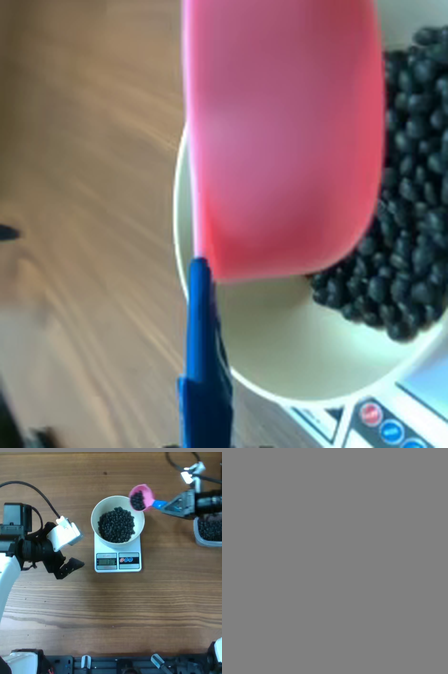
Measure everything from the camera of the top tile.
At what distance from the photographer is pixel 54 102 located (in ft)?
2.439

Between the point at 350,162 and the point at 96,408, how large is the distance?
1.701ft

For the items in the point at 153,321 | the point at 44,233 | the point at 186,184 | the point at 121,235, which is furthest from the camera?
the point at 44,233

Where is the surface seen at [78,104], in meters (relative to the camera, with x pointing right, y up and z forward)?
(-0.157, 0.130, 0.677)

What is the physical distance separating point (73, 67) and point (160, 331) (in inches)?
13.74

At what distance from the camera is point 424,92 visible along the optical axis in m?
0.247

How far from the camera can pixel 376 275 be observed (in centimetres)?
26.3

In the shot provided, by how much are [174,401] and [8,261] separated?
1.478ft

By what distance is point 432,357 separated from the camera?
0.600 ft

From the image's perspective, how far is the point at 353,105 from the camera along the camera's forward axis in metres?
0.132

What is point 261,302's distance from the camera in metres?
0.287

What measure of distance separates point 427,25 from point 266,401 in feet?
0.810

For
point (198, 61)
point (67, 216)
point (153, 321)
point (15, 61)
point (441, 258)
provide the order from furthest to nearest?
point (15, 61)
point (67, 216)
point (153, 321)
point (441, 258)
point (198, 61)

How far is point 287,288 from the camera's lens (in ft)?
0.973

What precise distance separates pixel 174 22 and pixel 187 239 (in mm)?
289

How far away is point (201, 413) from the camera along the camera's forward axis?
3.04 inches

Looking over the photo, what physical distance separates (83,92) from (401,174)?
49.1 cm

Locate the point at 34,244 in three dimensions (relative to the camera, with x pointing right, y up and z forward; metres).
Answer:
(-0.232, -0.026, 0.758)

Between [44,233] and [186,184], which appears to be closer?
[186,184]

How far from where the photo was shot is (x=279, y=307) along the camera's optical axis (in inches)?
11.31

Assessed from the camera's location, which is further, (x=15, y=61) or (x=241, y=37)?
(x=15, y=61)

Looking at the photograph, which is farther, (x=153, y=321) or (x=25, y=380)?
(x=25, y=380)

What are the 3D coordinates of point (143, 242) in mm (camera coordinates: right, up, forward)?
(-69, -17, 537)
